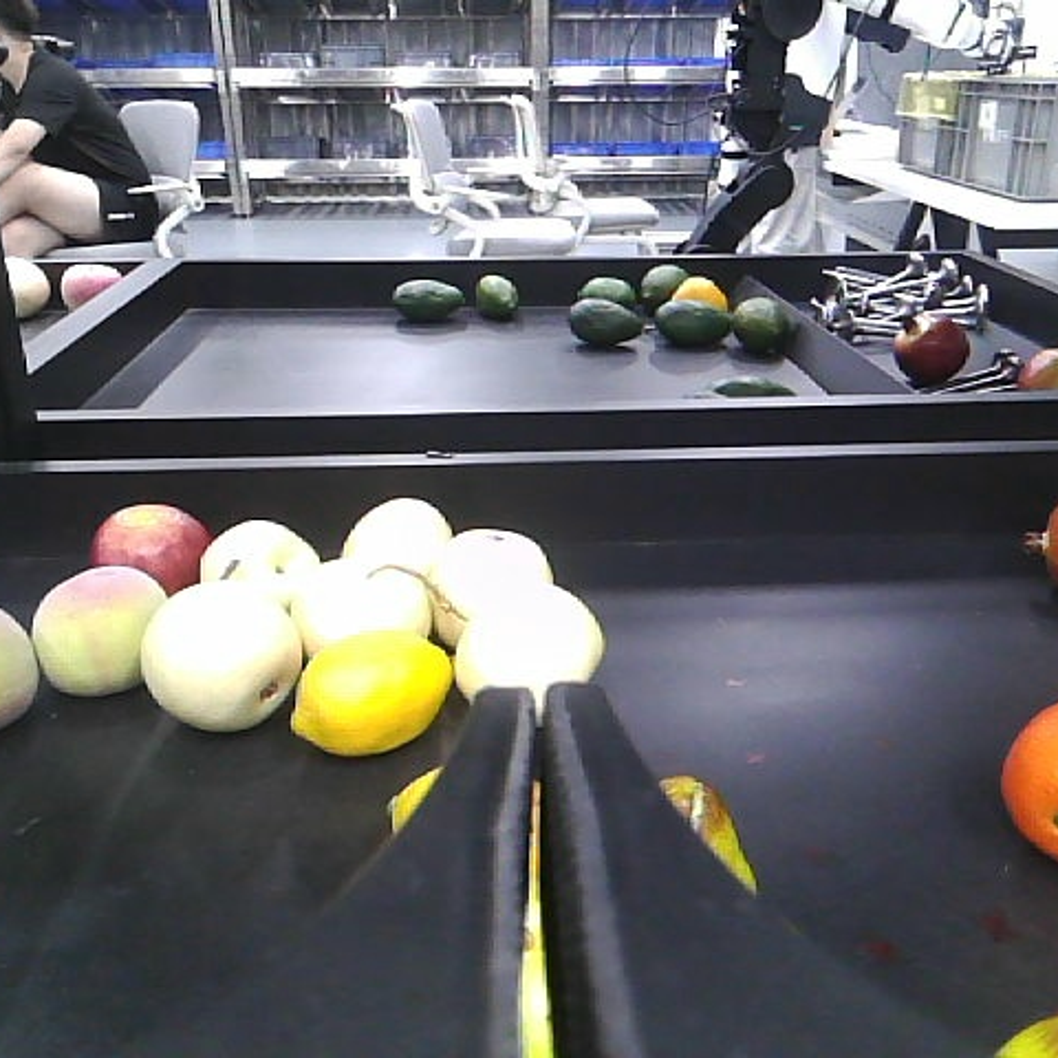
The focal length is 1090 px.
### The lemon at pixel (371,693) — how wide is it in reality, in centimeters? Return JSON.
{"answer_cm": 8.0}

